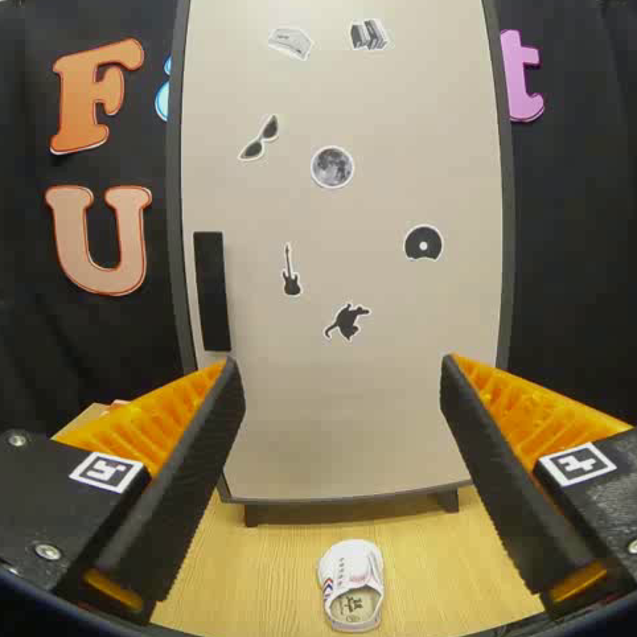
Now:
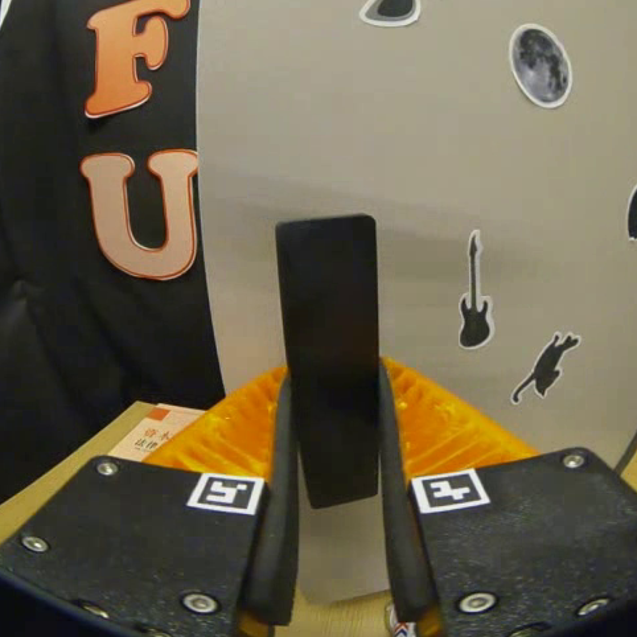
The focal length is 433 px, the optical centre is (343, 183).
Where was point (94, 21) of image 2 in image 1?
[59, 65]
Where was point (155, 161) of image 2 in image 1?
[111, 195]
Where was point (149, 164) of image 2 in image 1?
[106, 197]
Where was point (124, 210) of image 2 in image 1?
[83, 235]
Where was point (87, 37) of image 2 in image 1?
[52, 79]
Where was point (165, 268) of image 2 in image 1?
[119, 286]
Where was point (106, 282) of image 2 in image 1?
[65, 297]
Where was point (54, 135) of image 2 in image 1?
[20, 165]
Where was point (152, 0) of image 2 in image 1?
[110, 51]
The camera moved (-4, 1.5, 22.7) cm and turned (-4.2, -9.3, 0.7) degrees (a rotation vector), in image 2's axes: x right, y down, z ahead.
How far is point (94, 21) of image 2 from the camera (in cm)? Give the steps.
Same point in image 1: (59, 65)
Lens distortion: too large to triangulate
Depth by eye ~ 84.1 cm
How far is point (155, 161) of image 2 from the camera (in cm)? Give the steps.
Same point in image 1: (111, 195)
Lens distortion: too large to triangulate
Depth by eye ~ 80.6 cm
